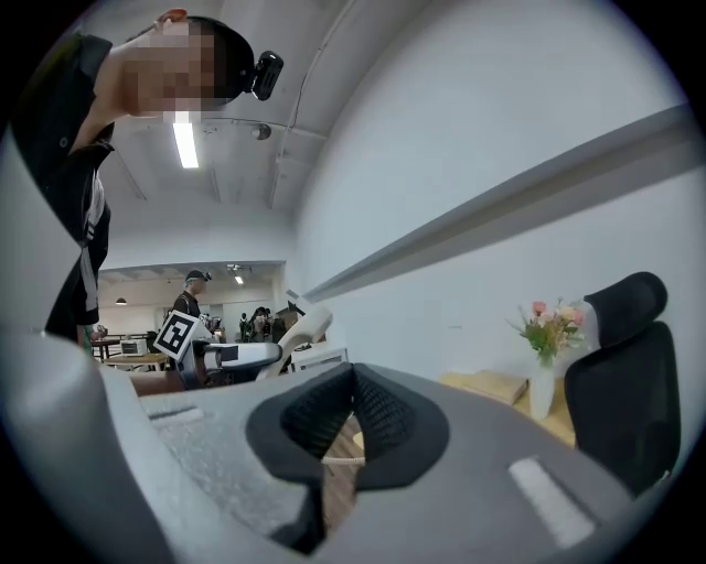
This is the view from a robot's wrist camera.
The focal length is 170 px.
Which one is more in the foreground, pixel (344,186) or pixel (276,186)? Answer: Pixel (344,186).
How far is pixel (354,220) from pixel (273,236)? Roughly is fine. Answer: 2.2m.
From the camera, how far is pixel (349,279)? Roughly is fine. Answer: 1.7m.
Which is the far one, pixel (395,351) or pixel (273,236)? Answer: Pixel (273,236).
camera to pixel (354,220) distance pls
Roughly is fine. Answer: 1.2m.
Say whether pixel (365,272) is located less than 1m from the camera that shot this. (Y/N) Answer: N.
